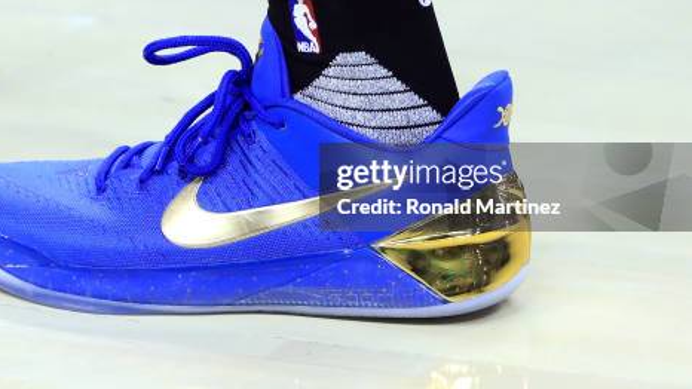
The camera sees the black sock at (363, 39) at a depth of 51.5in.
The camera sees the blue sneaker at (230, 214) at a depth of 52.6in.
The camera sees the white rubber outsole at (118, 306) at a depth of 53.1in.
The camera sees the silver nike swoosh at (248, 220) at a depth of 52.4in.
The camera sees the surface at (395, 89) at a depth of 51.7in.
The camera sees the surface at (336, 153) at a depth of 51.9in.
